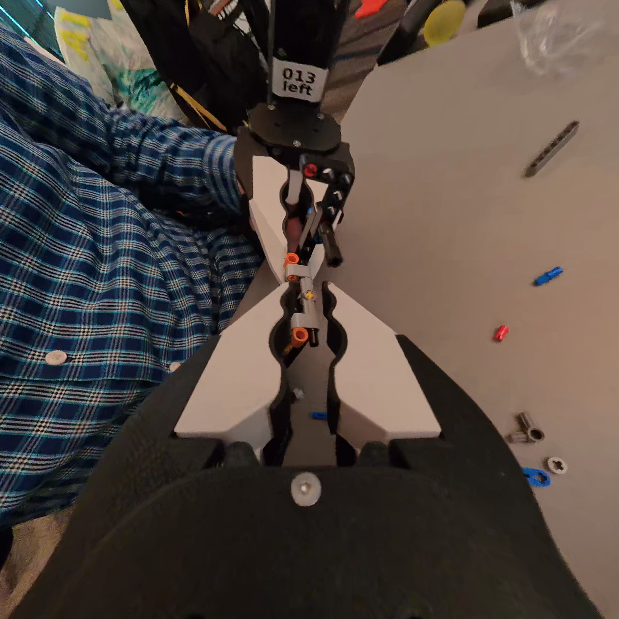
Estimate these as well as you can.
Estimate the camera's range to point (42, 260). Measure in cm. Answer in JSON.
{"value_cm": 18.2}
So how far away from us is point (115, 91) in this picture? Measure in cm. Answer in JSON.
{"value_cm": 122.7}
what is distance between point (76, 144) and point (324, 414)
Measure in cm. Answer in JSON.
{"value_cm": 35.5}
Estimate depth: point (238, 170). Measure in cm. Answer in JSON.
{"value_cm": 18.0}
